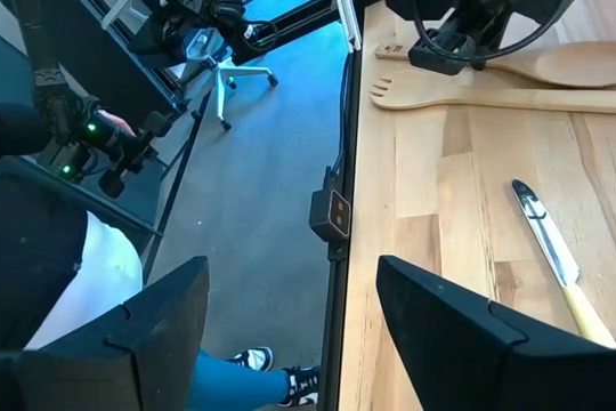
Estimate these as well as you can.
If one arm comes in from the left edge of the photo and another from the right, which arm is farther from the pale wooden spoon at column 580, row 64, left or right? Left
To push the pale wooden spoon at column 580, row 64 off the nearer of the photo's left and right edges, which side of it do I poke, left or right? Left
